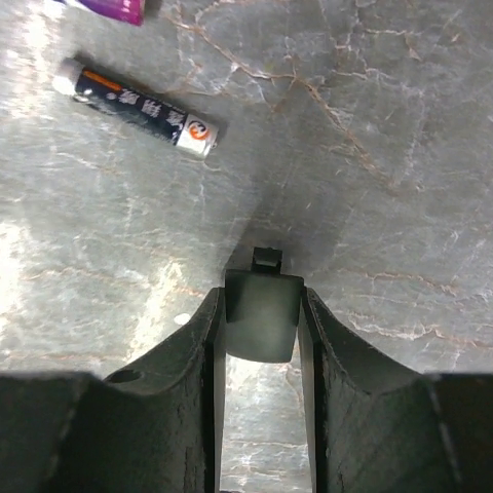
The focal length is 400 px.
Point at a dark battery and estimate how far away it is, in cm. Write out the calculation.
Location: (110, 97)
Opposite edges: (58, 71), (214, 143)
Span in the image = sqrt((214 - 58)^2 + (143 - 71)^2) = 172 px
Actual span ≈ 4.2 cm
Distance = focal length * actual span / span in the image = 400 * 4.2 / 172 = 9.8 cm
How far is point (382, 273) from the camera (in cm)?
16.0
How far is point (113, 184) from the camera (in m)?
0.13
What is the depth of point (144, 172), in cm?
12.5
